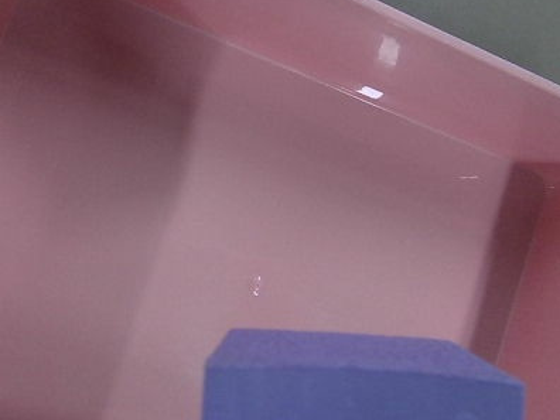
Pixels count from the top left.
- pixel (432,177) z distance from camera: 36.5 centimetres.
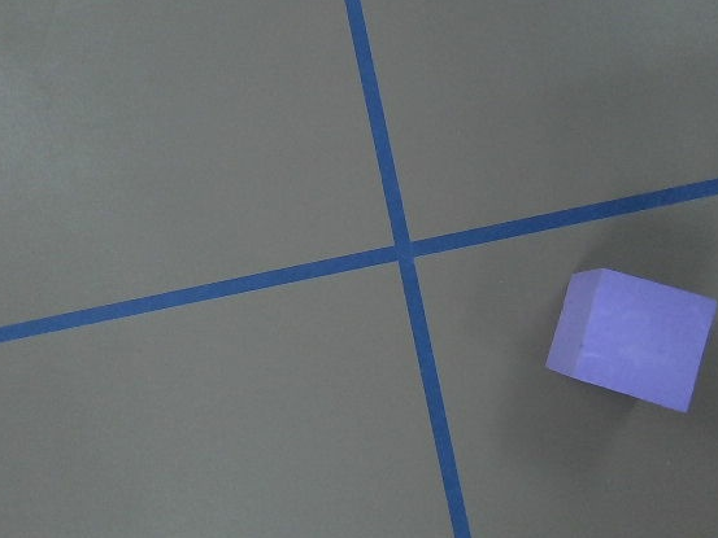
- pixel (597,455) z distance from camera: 37.0 centimetres.
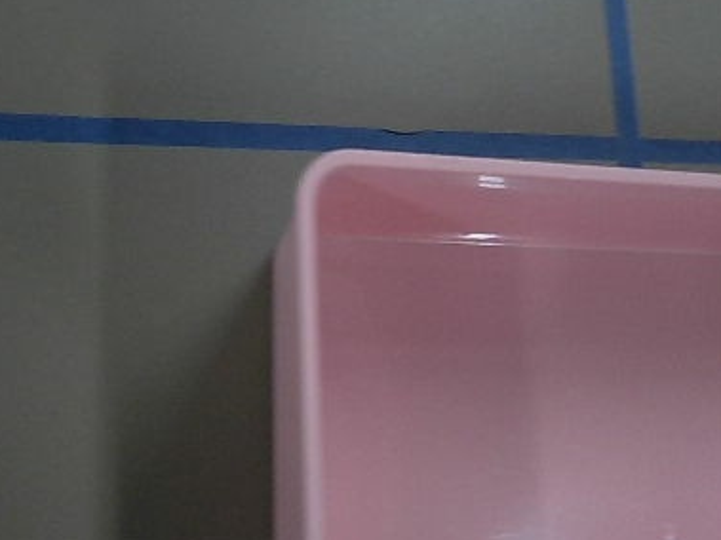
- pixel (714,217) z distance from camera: 30.8 centimetres.
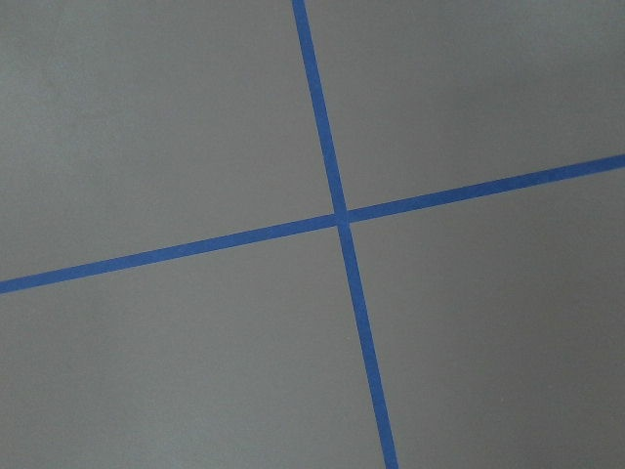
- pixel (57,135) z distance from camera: 37.4 centimetres.
